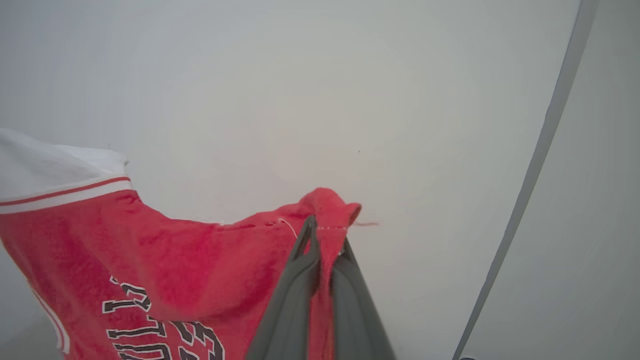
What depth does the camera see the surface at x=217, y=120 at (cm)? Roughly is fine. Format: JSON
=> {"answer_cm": 44}
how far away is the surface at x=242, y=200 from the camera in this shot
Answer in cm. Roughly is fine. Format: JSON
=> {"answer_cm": 45}
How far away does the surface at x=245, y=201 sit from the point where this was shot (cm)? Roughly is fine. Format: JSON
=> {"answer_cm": 44}
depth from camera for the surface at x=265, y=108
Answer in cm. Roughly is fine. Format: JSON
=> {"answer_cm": 43}
